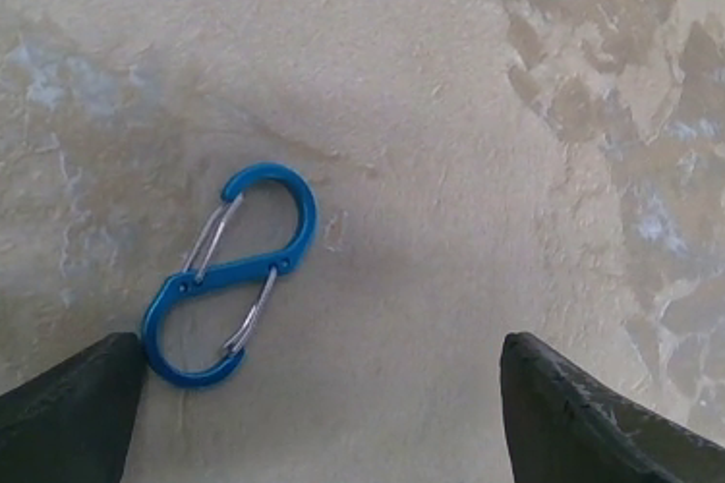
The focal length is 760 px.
longest side of the blue clip @ 192,281 - 52 mm
the blue clip @ 192,281 distance to camera - 158 mm
required jaw opening for the blue clip @ 192,281 - 19 mm
